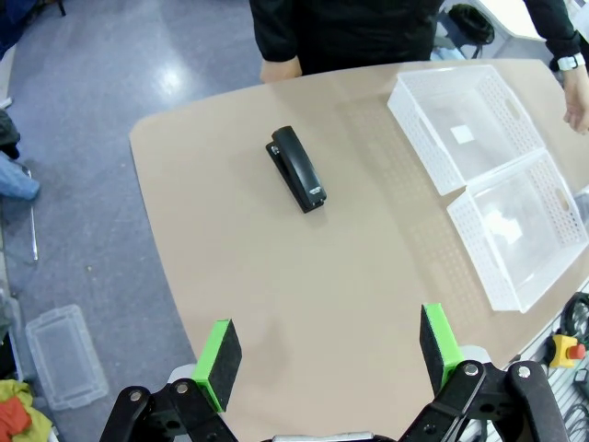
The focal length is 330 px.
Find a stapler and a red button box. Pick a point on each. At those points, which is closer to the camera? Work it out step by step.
Stapler: pixel (297, 168), depth ≈ 43.5 cm
Red button box: pixel (571, 351), depth ≈ 55.6 cm
Comparison: 43.5 < 55.6
Closer: stapler
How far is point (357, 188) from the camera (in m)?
0.50
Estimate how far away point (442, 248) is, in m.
0.49
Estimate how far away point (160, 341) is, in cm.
120.0
